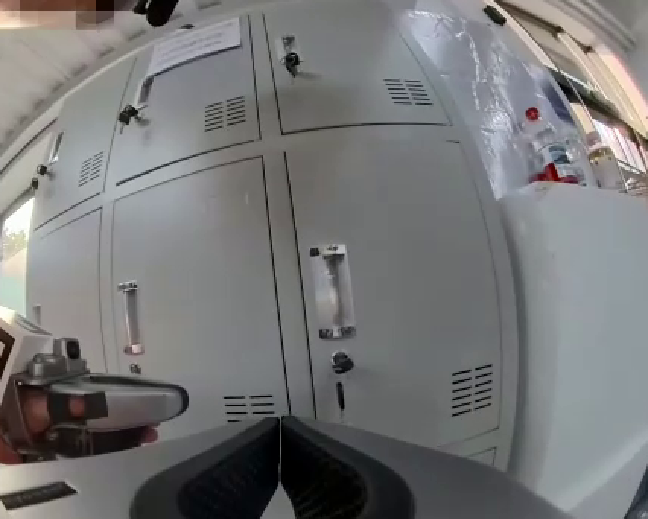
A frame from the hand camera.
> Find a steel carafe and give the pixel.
can't see any steel carafe
> What's the depth to the lockers at (382, 277) (m)? Number only.
0.275
